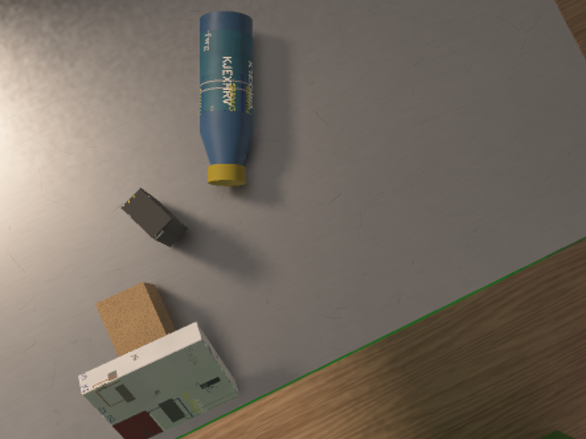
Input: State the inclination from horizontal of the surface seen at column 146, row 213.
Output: around 0 degrees
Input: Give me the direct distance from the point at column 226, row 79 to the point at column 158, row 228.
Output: around 13.2 cm
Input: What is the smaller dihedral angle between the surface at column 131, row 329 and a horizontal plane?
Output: around 0 degrees
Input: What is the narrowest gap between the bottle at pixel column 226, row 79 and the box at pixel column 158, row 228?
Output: around 3.8 cm
